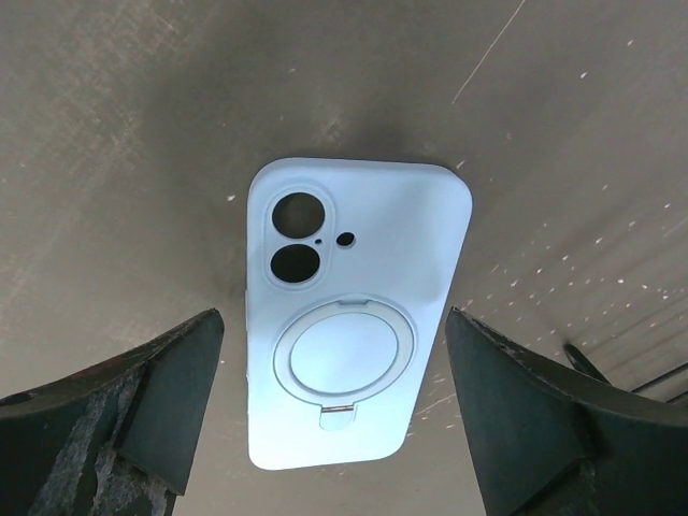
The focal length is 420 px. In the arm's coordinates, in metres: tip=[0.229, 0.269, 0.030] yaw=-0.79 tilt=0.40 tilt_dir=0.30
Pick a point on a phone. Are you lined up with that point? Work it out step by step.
Phone: at (357, 241)
Where the gripper would land: (330, 310)
Offset right in the image ≈ 0.010 m
Offset up in the image ≈ 0.027 m
Image right, in the arm's axes = (cos(yaw), sin(yaw)) = (cos(-0.79), sin(-0.79)) = (0.704, -0.710)
Image up, in the arm's axes = (-sin(yaw), cos(yaw)) = (0.710, 0.704)
Move = offset right × image right + offset up × image up = 0.010 × (0.704, -0.710) + 0.027 × (0.710, 0.704) = (0.026, 0.012) m
Target = tip + move = (0.229, 0.269) + (0.026, 0.012) = (0.255, 0.281) m
Length of the move = √(0.026² + 0.012²) = 0.029 m
Lined up (within 0.02 m)? 0.029 ≥ 0.02, so no
